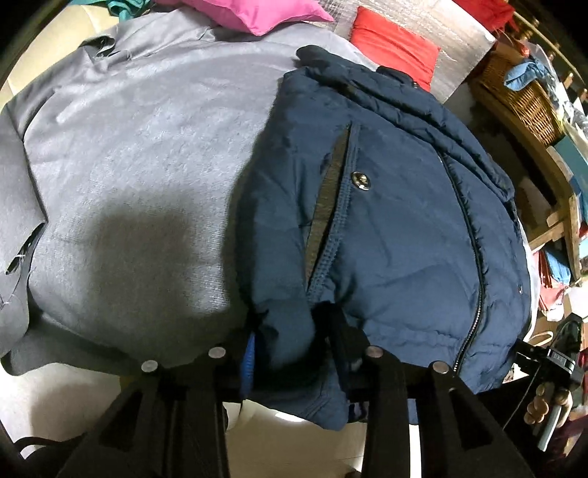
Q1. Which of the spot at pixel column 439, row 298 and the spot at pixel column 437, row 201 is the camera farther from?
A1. It would be the spot at pixel column 437, row 201.

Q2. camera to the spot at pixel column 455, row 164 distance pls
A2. Around 25.6 cm.

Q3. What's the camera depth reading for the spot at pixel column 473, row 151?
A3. Somewhere near 26.1 cm.

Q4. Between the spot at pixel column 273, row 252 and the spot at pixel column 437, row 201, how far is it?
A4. approx 17.0 cm

